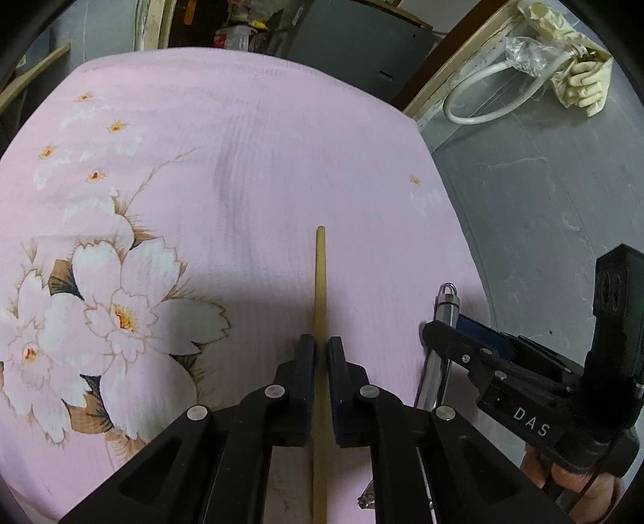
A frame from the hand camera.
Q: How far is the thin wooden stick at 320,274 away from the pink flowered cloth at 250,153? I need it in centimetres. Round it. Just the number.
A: 9
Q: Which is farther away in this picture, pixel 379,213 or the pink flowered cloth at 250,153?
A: pixel 379,213
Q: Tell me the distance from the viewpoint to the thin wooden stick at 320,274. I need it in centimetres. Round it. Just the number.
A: 14
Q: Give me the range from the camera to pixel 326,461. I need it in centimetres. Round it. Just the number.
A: 11
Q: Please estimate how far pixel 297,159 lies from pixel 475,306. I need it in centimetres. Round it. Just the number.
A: 20
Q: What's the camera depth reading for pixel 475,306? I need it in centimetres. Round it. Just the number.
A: 19
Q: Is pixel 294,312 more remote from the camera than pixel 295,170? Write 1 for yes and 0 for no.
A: 0
